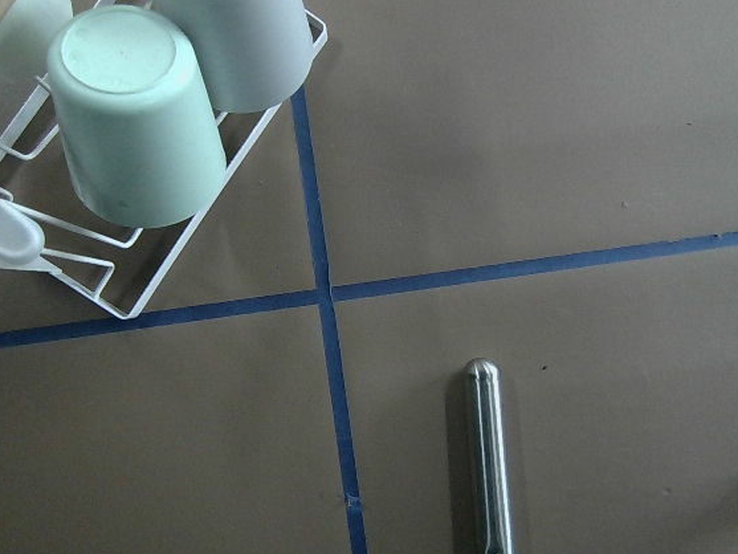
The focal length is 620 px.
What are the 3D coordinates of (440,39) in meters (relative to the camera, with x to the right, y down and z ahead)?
(0.047, -0.158, 0.405)

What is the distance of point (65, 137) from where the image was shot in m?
0.27

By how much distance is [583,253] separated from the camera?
1.323 feet

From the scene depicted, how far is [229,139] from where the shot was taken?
15.73 inches

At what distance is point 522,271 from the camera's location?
40.3cm

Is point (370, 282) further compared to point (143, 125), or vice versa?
point (370, 282)

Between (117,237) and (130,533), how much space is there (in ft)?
0.61

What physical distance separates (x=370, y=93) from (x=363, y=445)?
22.9 cm

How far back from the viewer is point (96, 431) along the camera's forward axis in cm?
39.5

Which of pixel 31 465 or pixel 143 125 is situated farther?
pixel 31 465

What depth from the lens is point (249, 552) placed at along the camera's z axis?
15.56 inches

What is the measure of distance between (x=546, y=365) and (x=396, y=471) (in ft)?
0.39

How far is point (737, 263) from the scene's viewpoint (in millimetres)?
404

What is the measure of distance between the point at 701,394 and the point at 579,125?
196 mm

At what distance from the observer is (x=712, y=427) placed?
1.317 feet

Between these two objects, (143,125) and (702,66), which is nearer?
(143,125)

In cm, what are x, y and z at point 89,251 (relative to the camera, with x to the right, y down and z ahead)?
(-17.7, -1.6, 39.7)

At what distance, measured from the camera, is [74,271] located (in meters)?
0.40

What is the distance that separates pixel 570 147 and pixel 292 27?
0.21 metres

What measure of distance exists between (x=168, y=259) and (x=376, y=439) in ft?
0.58

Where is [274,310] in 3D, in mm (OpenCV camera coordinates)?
(-60, 22, 399)
